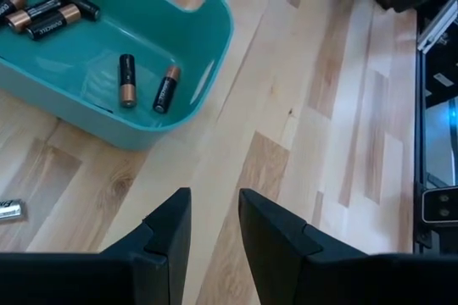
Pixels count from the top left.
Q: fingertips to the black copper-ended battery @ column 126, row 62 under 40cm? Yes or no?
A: Yes.
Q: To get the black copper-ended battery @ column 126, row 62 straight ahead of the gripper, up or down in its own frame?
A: Up.
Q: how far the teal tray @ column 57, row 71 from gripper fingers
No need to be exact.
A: 0.20m.
